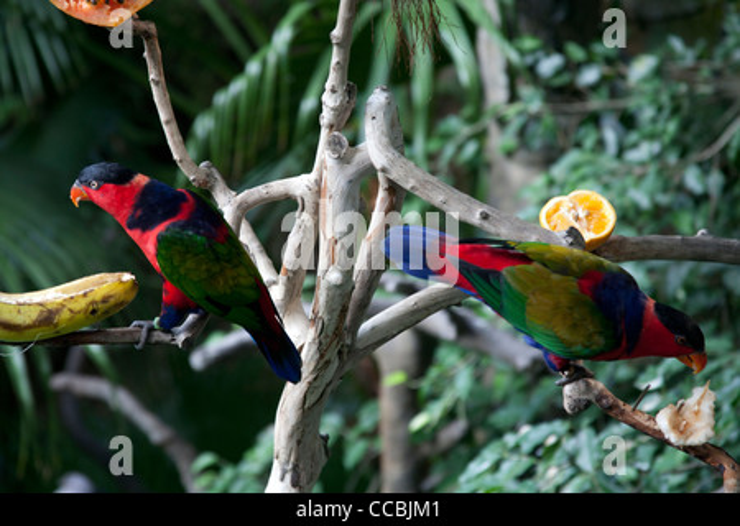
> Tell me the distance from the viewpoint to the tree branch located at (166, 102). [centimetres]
106.5
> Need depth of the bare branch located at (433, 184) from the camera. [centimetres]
102.7
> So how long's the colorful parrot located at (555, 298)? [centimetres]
28.1
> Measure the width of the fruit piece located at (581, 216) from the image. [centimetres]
7.1
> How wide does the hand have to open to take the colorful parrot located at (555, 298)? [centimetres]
8.6
